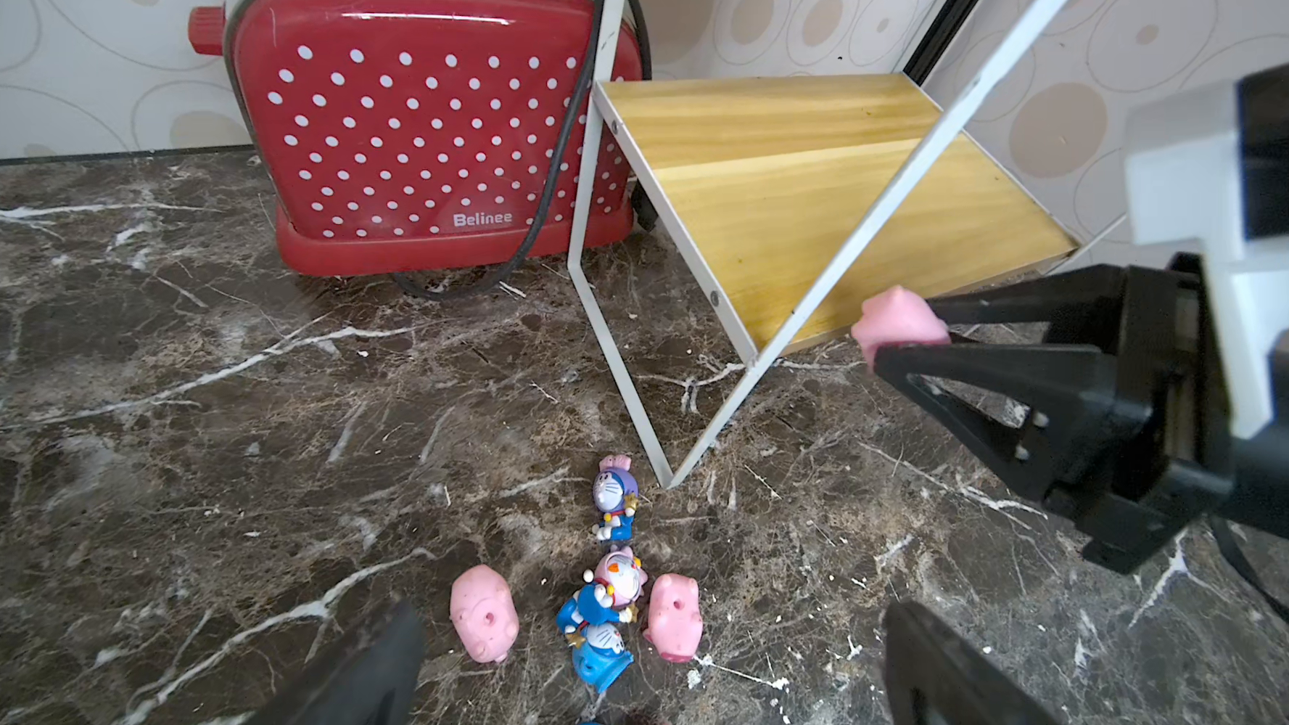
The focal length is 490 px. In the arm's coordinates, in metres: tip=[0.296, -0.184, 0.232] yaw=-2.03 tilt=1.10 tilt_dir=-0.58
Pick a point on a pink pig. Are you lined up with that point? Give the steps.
Pink pig: at (482, 601)
Where the gripper would land if it went straight down: (556, 688)
Error right in the image ≈ -0.045 m
Error up in the image ≈ 0.036 m
Image right, in the arm's axes = (cos(yaw), sin(yaw)) = (cos(-2.03), sin(-2.03)) = (-0.443, -0.896)
Image up, in the arm's axes = (-sin(yaw), cos(yaw)) = (0.896, -0.443)
Move = error right · image right + error up · image up = -0.045 · (-0.443, -0.896) + 0.036 · (0.896, -0.443) = (0.052, 0.024) m
Target = tip + move = (0.296, -0.184) + (0.052, 0.024) = (0.348, -0.160) m
Length of the move = √(0.052² + 0.024²) = 0.057 m
Lined up (within 0.02 m)? 0.057 ≥ 0.02, so no
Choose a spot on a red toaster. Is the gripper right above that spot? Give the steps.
Red toaster: at (404, 72)
Where the gripper would land if it went straight down: (556, 688)
Error right in the image ≈ -0.127 m
Error up in the image ≈ 0.264 m
Image right, in the arm's axes = (cos(yaw), sin(yaw)) = (cos(-2.03), sin(-2.03)) = (-0.443, -0.896)
Image up, in the arm's axes = (-sin(yaw), cos(yaw)) = (0.896, -0.443)
Move = error right · image right + error up · image up = -0.127 · (-0.443, -0.896) + 0.264 · (0.896, -0.443) = (0.293, -0.003) m
Target = tip + move = (0.296, -0.184) + (0.293, -0.003) = (0.589, -0.187) m
Length of the move = √(0.293² + (-0.003)²) = 0.293 m
Lined up (within 0.02 m)? 0.293 ≥ 0.02, so no
